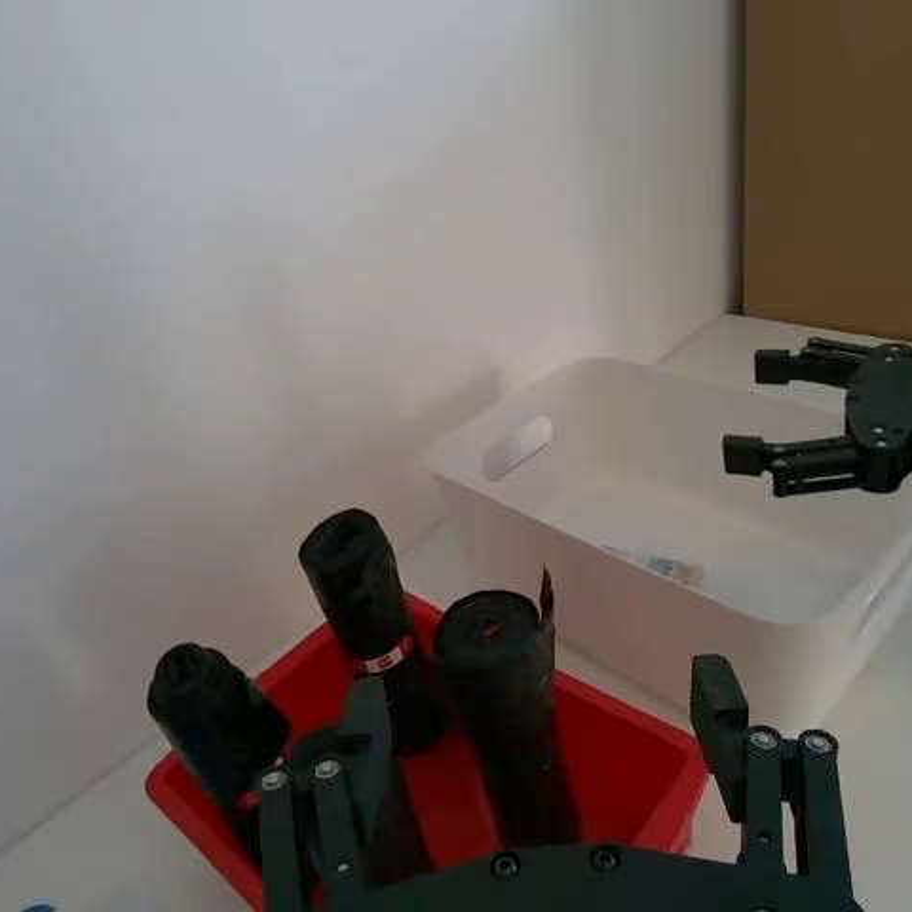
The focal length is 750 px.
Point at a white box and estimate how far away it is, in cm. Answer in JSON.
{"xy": [601, 460], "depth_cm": 65.4}
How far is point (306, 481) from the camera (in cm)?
53.9
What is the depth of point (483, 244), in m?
0.610
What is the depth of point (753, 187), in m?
0.850
